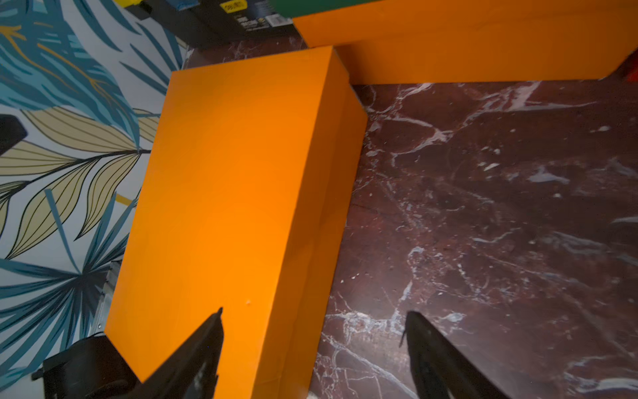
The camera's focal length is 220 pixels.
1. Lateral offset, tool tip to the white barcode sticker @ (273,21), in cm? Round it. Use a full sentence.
The sideways correction needed to align the end effector with the white barcode sticker @ (273,21) is 6 cm to the left.
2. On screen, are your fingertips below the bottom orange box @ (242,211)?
Yes.
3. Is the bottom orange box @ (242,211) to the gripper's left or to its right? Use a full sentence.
The side of the gripper that the bottom orange box @ (242,211) is on is the left.
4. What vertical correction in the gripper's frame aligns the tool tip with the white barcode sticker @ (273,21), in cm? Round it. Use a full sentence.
In the tool frame, the vertical correction needed to align with the white barcode sticker @ (273,21) is 16 cm up.
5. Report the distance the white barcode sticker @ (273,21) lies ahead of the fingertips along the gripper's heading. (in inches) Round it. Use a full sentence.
For the fingertips to be even with the white barcode sticker @ (273,21), the arm must advance 14 in.
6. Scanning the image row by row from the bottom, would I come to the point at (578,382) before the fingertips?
Yes.
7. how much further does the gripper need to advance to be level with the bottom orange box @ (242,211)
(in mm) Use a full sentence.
In the pointing direction, the distance still to close between the jaws and the bottom orange box @ (242,211) is 112 mm.
